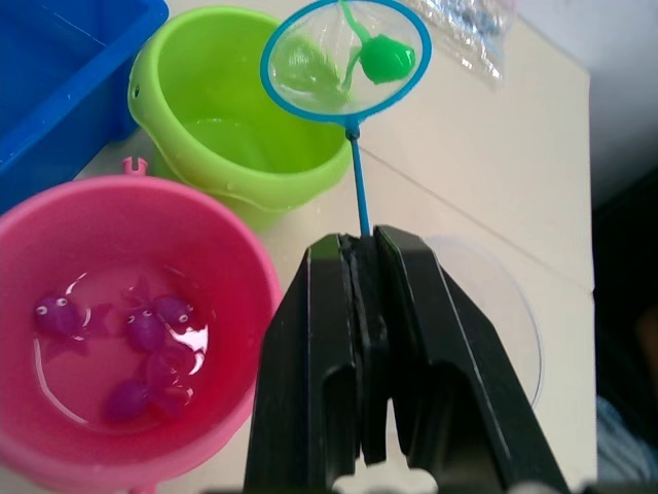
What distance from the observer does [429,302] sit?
0.064 m

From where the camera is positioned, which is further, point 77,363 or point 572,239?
point 572,239

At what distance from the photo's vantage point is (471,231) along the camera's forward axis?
362 mm

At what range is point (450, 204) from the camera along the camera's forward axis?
1.212 ft

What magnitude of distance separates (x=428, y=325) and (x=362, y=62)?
155 millimetres

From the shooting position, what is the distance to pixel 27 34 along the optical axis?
254 millimetres

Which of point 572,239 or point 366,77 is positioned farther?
point 572,239

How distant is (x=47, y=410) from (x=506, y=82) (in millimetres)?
545

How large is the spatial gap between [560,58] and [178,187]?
0.650 metres

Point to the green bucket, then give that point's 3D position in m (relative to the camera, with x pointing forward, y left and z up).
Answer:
(221,135), at (0.273, 0.073, 0.074)

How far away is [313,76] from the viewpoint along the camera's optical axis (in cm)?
18.5

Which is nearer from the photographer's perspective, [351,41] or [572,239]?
[351,41]

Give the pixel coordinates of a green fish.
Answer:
(388, 58)

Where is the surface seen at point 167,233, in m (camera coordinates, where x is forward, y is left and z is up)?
(0.194, 0.078, 0.005)

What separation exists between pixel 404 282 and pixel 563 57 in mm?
702

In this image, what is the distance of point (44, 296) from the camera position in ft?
0.610

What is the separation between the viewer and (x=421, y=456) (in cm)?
6.7

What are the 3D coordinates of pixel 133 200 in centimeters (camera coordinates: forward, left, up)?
(17.0, 8.3, 1.9)

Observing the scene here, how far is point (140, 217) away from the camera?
0.600 feet
